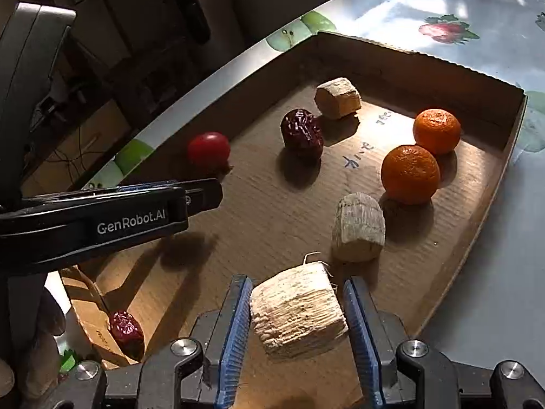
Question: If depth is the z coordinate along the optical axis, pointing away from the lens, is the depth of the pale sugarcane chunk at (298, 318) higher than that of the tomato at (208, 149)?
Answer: No

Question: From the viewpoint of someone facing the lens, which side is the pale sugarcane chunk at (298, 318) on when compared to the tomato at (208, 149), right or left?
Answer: Left

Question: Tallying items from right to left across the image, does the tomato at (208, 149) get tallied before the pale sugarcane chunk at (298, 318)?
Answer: No

